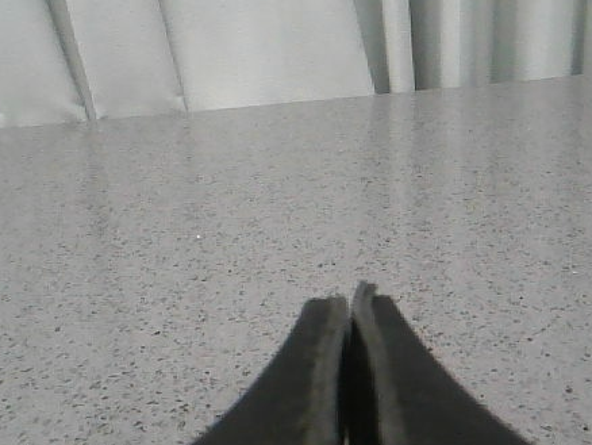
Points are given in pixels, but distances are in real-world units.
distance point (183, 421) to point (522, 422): 0.120m
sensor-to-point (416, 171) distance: 0.461m
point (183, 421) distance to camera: 0.249m
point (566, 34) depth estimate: 0.683m
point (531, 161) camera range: 0.459m
